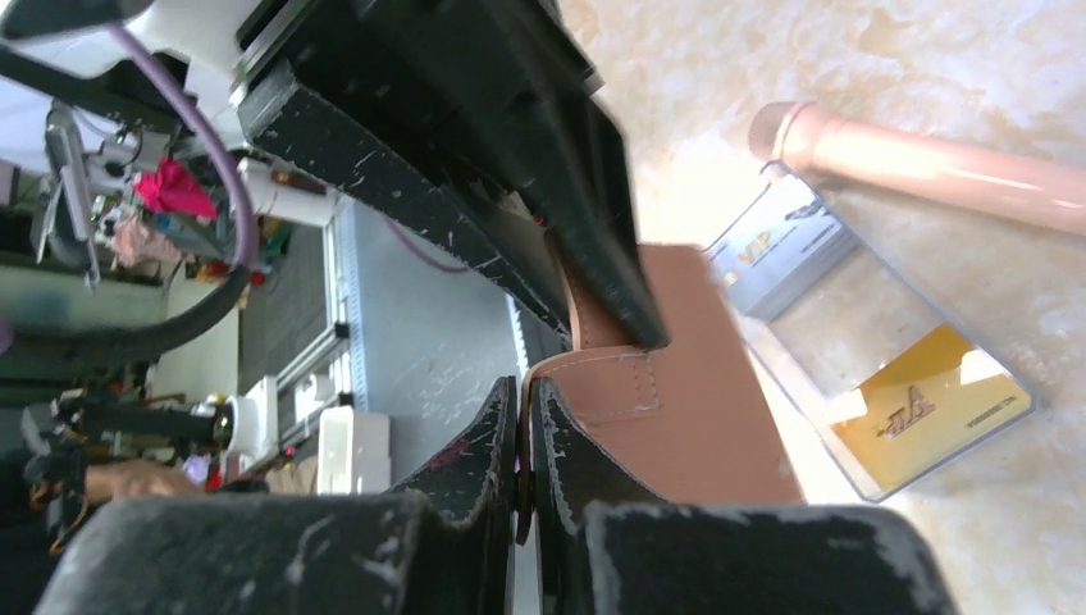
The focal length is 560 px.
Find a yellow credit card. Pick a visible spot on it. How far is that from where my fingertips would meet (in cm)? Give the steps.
Where the fingertips would meet: pixel (528, 388), depth ≈ 14.9 cm
Yellow credit card: pixel (944, 396), depth ≈ 29.0 cm
Forward = object depth - fingertip depth = 29.0 - 14.9 = 14.1 cm
Right of the fingertips ≈ 21.7 cm
Down from the fingertips ≈ 2.5 cm
Total distance = √(forward² + right² + down²) = √(14.1² + 21.7² + 2.5²) = 26.0 cm
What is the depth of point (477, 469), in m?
0.085
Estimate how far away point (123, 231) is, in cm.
284.9
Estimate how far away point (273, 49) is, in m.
0.121
